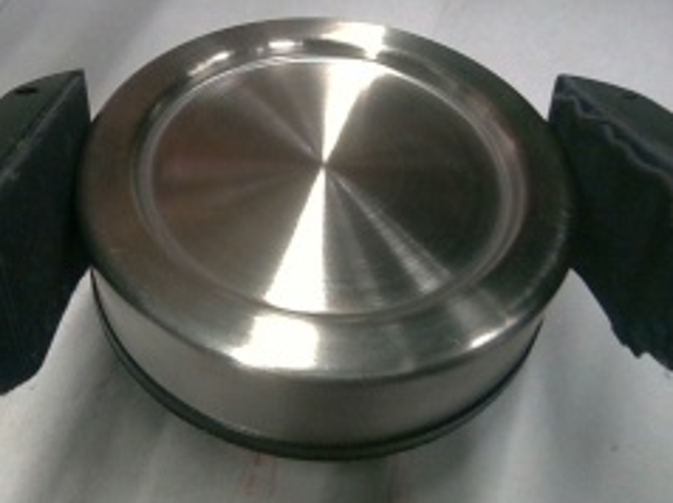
Side to side, the width of the round steel lid at (326, 199) is about 6.7 centimetres.
The distance from the camera to the round steel lid at (326, 199) is 9.1 centimetres.
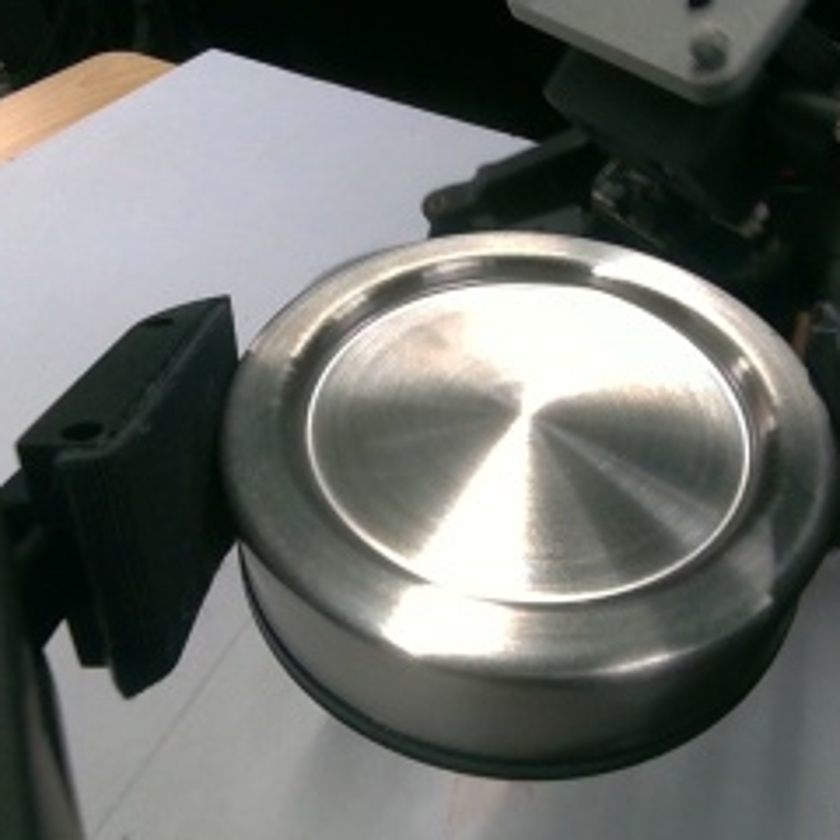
The distance from the camera to the round steel lid is 9.1 centimetres.
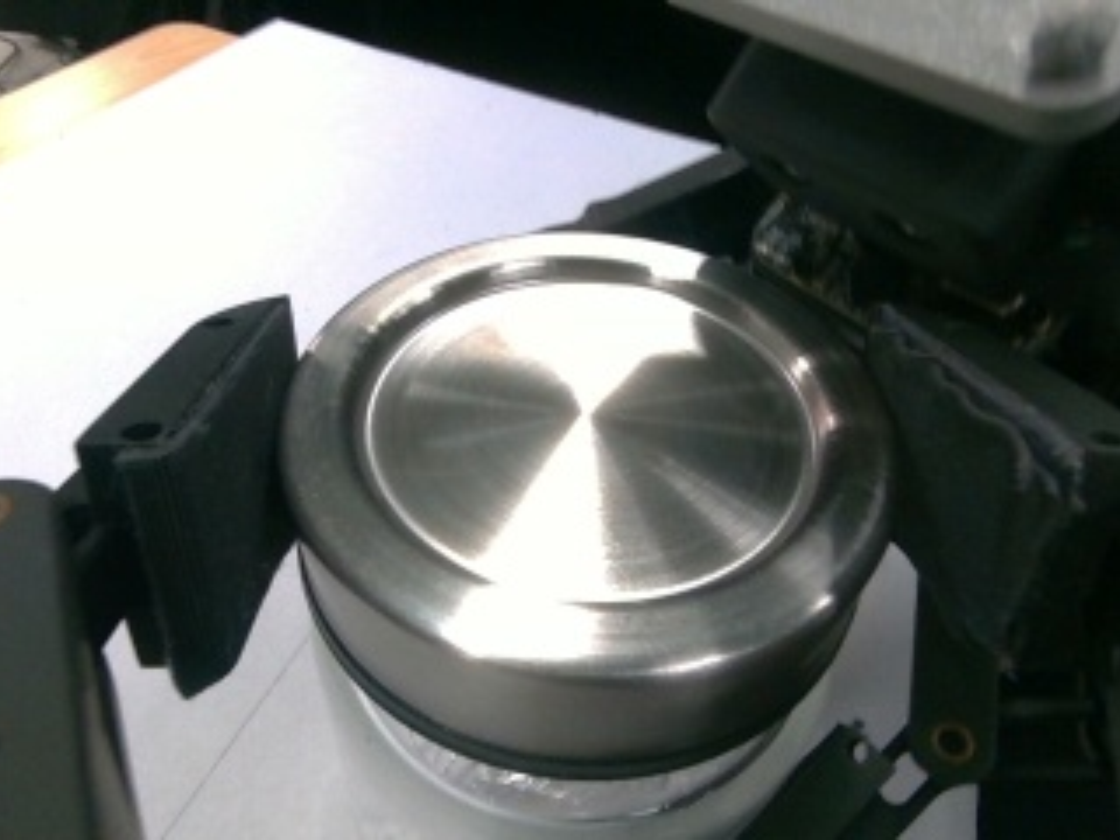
The distance from the camera to the lid is 9.2 centimetres.
